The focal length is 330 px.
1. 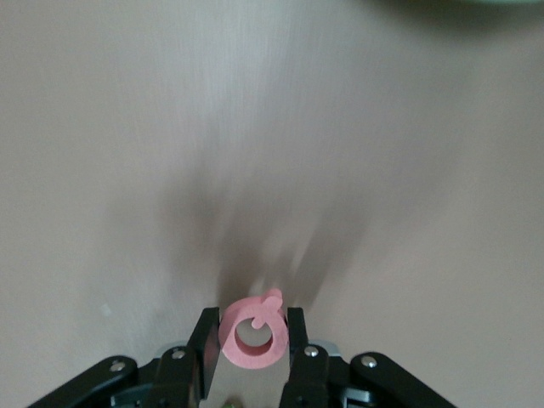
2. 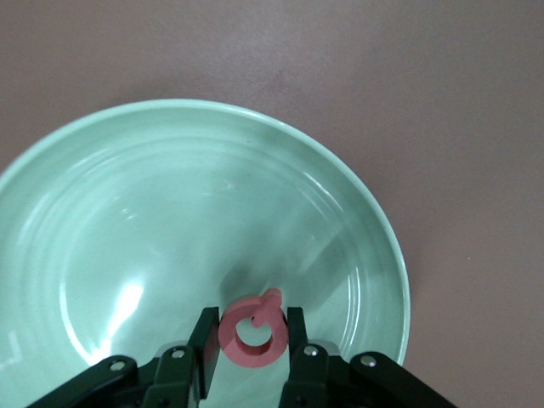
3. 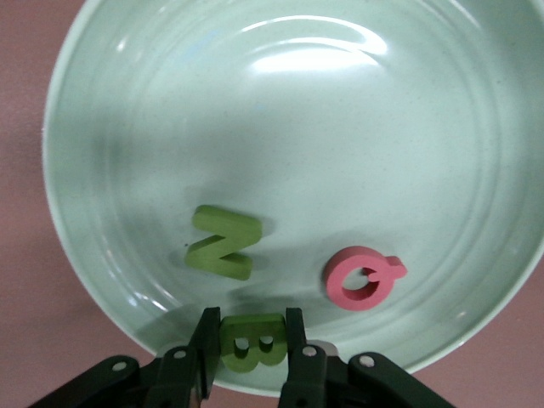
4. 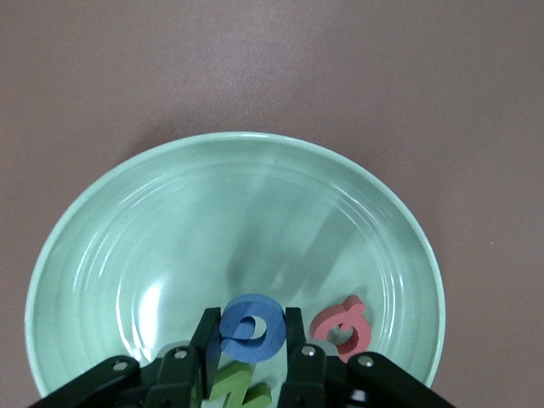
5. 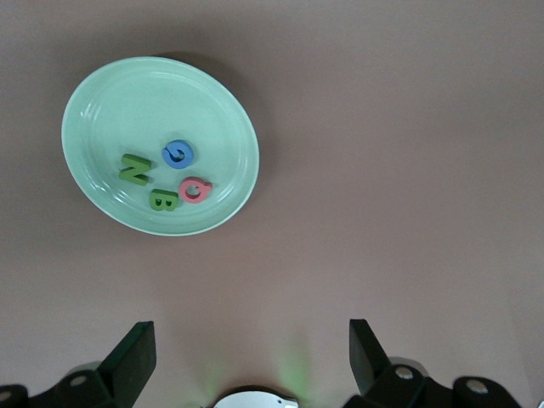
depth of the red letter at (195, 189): 0.380 m
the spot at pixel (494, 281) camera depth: 0.500 m
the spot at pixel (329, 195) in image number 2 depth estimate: 0.151 m
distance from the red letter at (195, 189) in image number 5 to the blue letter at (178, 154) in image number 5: 0.046 m
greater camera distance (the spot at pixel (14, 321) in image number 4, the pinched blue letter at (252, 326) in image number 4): the spot at pixel (14, 321) in image number 4
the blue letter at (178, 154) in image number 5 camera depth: 0.358 m
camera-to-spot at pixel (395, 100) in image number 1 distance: 0.165 m
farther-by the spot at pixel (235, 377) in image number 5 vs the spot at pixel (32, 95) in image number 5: 0.269 m
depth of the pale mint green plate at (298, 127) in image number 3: 0.138 m
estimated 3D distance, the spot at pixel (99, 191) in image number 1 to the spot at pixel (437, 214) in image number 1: 0.174 m
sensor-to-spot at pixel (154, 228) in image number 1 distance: 0.164 m
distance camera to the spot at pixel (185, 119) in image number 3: 0.136 m
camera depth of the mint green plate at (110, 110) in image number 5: 0.332 m
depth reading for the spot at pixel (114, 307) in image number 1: 0.168 m
